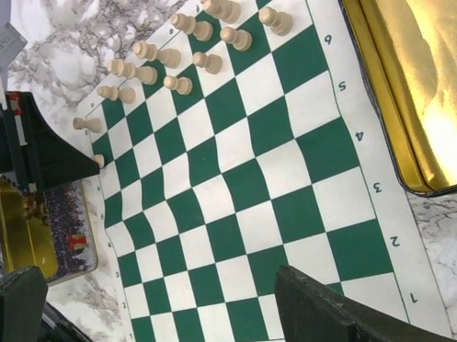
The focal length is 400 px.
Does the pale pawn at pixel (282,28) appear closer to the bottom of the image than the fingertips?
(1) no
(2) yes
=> 1
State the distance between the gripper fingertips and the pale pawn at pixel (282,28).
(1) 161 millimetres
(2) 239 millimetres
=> 2
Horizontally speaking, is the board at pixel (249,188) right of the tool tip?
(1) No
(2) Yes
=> 2
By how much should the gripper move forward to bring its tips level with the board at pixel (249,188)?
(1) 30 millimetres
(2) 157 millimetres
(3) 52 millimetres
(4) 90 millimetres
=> 2
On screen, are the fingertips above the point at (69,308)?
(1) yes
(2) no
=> 1
